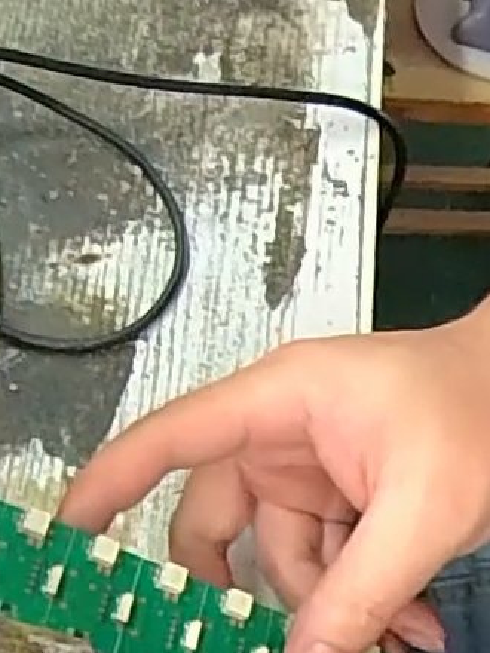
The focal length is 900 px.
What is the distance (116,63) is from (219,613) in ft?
0.82

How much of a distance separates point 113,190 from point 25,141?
46 mm

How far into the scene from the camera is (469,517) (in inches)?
9.44

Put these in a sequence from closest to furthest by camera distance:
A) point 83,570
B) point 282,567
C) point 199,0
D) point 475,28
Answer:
point 83,570, point 282,567, point 199,0, point 475,28

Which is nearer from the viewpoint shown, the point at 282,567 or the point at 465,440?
the point at 465,440

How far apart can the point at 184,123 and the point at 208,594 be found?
0.21 metres

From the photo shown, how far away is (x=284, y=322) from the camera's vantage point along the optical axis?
1.140 ft

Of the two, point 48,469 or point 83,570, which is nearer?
point 83,570

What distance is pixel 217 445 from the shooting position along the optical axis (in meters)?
0.25

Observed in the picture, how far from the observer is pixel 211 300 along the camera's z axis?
1.145ft

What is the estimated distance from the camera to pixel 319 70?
402mm

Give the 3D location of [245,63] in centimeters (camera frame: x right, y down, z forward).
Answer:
(0.0, -11.7, 40.1)

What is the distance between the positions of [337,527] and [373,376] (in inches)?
2.38

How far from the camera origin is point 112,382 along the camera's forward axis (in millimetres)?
329

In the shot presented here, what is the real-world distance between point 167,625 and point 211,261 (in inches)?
6.20

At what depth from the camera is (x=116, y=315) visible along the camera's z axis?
34.2cm

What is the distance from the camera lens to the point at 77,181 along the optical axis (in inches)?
14.45

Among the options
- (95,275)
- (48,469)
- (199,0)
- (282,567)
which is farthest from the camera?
(199,0)

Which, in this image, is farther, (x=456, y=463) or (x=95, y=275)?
(x=95, y=275)

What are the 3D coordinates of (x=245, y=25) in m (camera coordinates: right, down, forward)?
(0.000, -0.137, 0.410)

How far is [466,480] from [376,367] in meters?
0.04

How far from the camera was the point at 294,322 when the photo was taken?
0.35 m

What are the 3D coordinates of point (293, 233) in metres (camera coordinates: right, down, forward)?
(0.019, -0.037, 0.365)
